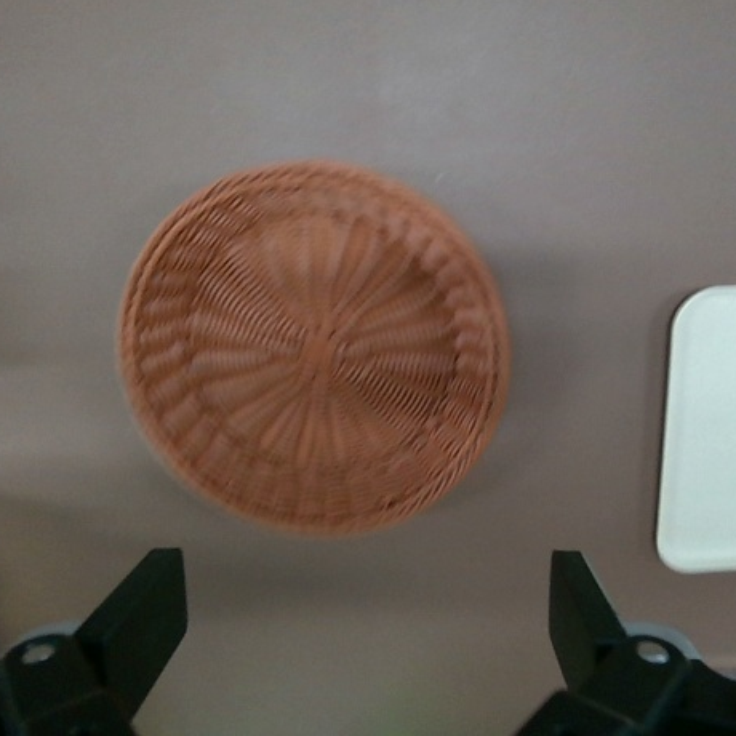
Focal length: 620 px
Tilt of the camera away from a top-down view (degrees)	19
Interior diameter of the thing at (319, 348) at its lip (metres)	0.275
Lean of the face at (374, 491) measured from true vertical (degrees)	38
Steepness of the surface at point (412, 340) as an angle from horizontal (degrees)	4
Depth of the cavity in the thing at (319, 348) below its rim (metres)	0.048
